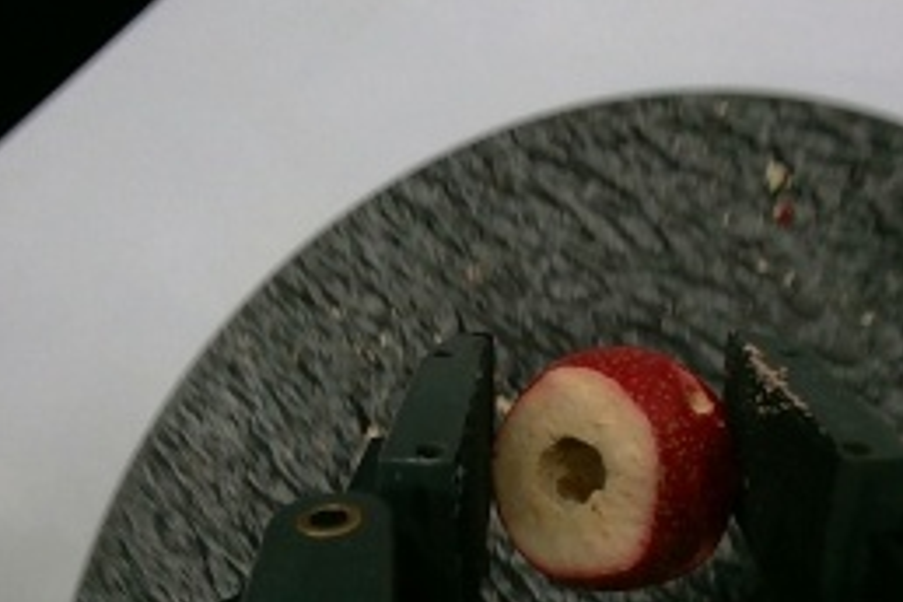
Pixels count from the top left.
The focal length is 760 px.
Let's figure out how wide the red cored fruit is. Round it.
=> Approx. 0.03 m
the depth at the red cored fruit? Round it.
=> Approx. 0.08 m
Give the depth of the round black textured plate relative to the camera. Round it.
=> Approx. 0.18 m
